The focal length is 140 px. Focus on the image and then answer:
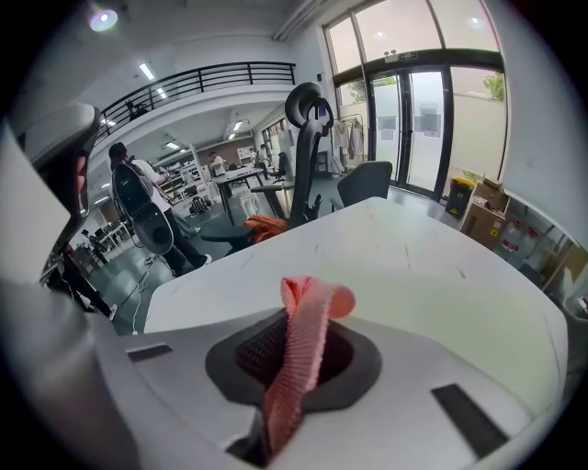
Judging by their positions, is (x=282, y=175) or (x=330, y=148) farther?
(x=282, y=175)

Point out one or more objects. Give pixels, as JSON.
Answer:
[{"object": "board", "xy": [458, 303]}, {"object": "cloth", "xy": [306, 339]}]

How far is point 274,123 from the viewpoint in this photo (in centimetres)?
468.0

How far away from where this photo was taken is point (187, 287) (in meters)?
0.228

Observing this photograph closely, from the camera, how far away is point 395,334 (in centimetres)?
12.7

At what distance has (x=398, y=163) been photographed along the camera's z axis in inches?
89.97

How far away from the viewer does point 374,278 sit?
19.7 centimetres

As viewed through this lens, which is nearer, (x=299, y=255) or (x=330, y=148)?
(x=299, y=255)

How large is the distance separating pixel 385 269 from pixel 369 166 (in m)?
0.807

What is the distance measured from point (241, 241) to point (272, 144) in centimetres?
611.4

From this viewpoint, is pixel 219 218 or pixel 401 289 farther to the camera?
pixel 219 218

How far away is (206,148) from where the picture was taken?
15.148ft

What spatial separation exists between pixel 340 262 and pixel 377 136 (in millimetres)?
3538

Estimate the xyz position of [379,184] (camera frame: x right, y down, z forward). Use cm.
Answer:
(57.6, -38.6, 85.1)

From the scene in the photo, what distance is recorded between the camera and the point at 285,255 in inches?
10.57

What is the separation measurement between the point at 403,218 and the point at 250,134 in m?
6.705

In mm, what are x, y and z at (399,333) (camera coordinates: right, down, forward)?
(123, 115, 126)

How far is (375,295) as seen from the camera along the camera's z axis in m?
0.175
